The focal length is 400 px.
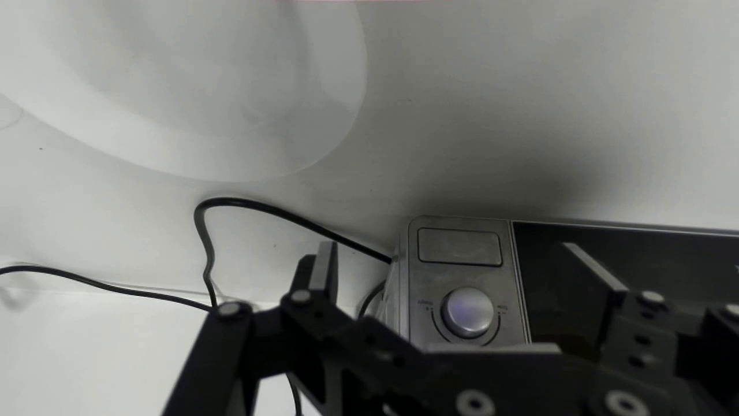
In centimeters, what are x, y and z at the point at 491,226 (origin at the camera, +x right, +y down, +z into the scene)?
(9.5, 1.4, 29.6)

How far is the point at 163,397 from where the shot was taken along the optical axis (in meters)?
0.51

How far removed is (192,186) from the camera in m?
0.31

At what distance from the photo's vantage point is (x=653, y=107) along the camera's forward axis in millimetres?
213

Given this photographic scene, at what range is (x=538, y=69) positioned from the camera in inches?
7.69

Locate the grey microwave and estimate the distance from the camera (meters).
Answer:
(456, 246), 0.285 meters

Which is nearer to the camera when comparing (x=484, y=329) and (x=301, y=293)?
(x=301, y=293)

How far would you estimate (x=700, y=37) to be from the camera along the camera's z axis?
0.18m

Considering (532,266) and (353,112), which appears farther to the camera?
(532,266)

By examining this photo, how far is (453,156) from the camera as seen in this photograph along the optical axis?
25.9 centimetres

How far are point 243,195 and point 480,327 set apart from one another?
0.20m

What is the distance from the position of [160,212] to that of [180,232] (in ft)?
0.13

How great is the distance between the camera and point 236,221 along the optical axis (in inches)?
13.93

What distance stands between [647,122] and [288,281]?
38.9cm

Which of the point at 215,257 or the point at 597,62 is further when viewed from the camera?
the point at 215,257

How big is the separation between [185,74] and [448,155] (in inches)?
6.32

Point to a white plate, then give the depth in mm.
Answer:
(231, 139), 247 mm

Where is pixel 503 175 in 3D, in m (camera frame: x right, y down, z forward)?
(0.097, -0.022, 0.274)

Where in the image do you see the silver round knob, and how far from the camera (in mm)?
[467, 313], 251 mm

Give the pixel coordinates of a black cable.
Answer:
(247, 203)

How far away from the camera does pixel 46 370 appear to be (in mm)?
532
